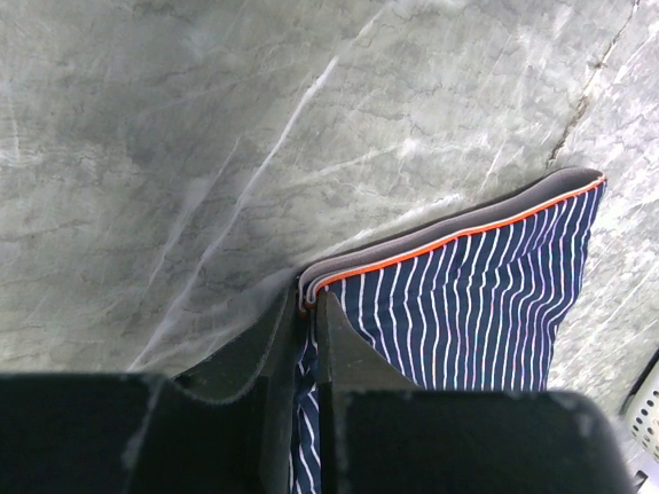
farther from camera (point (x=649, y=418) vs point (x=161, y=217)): Point (x=649, y=418).
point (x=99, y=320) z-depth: 12.5 cm.
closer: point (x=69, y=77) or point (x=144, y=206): Point (x=69, y=77).
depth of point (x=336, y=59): 12.5 cm.
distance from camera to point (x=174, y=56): 10.5 cm.
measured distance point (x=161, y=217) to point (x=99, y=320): 3.5 cm.
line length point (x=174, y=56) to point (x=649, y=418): 49.3 cm.
